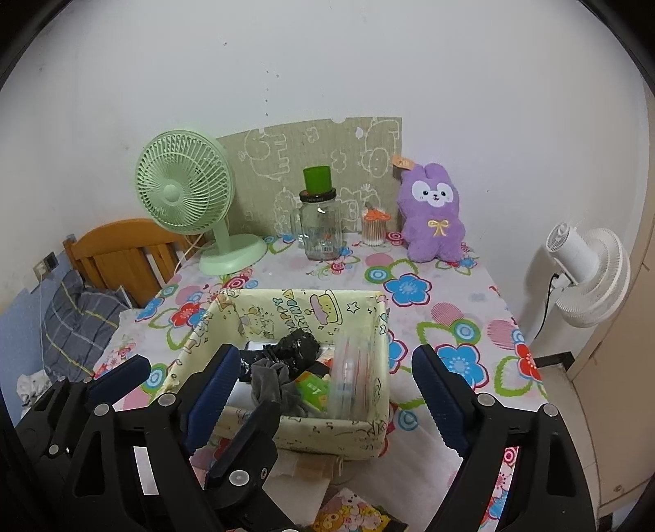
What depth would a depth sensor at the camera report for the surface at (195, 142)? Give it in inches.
13.2 in.
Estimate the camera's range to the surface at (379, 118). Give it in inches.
18.3 in.
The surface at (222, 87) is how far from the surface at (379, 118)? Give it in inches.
15.2 in.
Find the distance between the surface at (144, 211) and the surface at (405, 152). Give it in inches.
31.3 in.
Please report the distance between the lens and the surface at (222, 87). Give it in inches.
17.3 in.
